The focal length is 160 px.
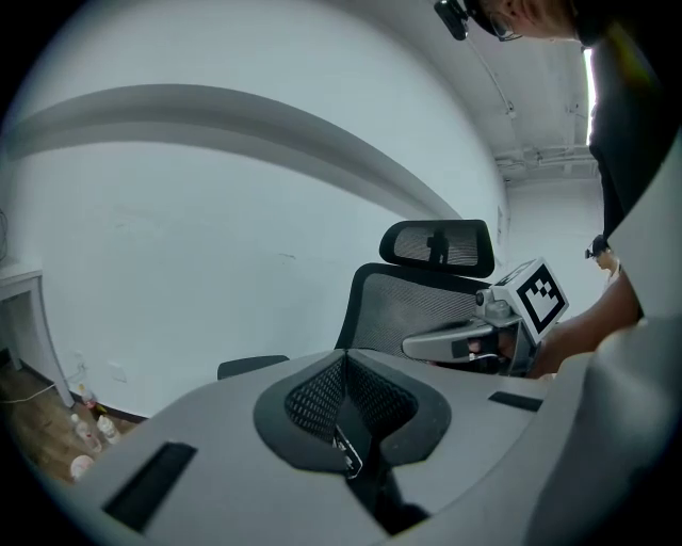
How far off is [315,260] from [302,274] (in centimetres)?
7.9

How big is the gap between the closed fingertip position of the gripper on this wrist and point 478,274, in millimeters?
399

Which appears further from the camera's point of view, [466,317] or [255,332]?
[255,332]

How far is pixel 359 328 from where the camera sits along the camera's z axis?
554 mm

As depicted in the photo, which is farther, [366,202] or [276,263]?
[366,202]

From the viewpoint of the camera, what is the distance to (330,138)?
1.664ft

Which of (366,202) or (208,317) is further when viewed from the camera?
(366,202)

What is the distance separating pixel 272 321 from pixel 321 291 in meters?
0.23

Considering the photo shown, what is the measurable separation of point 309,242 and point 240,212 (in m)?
0.28

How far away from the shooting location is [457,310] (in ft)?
1.17

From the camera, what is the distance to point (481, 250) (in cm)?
31.8

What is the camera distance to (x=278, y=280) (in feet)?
1.91

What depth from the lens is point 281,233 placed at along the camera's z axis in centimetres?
56.4

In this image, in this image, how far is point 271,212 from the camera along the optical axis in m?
0.53

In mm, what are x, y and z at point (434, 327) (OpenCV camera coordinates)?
(255, 154, 396)

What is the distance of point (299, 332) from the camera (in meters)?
0.65

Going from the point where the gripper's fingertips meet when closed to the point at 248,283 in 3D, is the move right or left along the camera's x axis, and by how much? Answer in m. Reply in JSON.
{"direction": "left", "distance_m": 0.340}

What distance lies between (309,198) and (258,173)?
21.3 centimetres

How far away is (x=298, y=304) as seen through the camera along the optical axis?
635 mm

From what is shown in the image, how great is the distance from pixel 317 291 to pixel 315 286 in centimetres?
2.4

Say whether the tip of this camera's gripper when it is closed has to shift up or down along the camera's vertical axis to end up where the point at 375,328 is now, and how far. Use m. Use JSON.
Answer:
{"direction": "down", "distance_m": 0.138}

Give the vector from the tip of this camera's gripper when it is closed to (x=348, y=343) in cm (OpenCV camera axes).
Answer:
(1.8, 20.4, 43.9)

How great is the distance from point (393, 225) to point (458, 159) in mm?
979

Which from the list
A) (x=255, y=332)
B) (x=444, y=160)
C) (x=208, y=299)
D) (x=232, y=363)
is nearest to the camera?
(x=232, y=363)

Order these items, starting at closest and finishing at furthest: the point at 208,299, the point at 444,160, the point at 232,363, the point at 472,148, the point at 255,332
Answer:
the point at 232,363, the point at 208,299, the point at 255,332, the point at 444,160, the point at 472,148

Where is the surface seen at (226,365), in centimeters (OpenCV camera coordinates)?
(-35.0, 28.3, 38.7)

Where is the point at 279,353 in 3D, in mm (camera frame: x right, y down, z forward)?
(-263, 346, 617)
